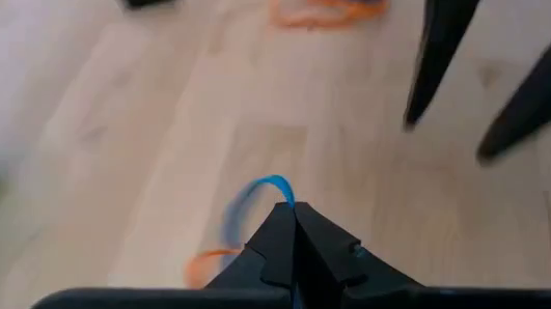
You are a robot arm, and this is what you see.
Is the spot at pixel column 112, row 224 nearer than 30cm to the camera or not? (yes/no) Yes.
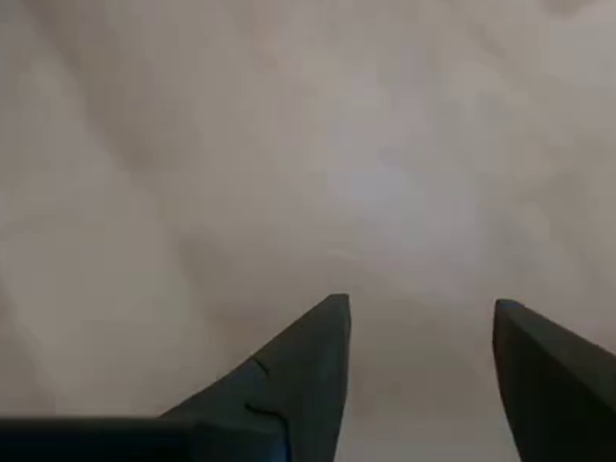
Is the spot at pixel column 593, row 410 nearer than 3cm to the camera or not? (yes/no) No.
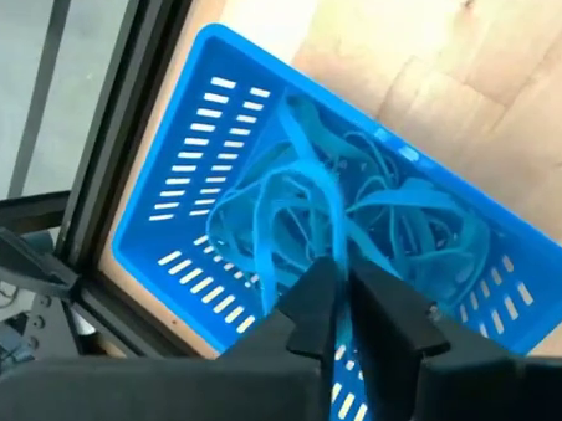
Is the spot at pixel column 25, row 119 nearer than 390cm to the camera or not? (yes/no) Yes.
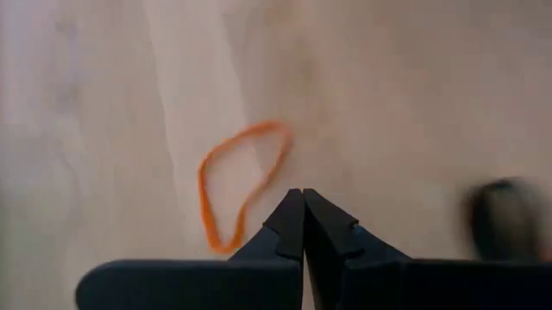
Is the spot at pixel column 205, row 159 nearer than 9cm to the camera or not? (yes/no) No.
